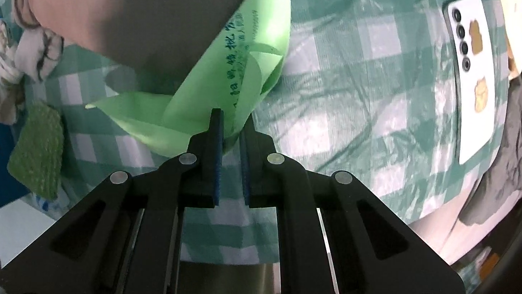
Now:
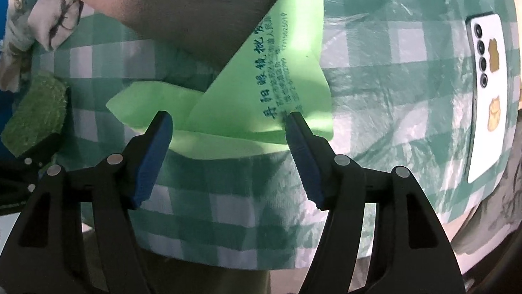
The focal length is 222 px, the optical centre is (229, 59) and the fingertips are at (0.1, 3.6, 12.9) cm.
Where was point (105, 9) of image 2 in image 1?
[83, 42]
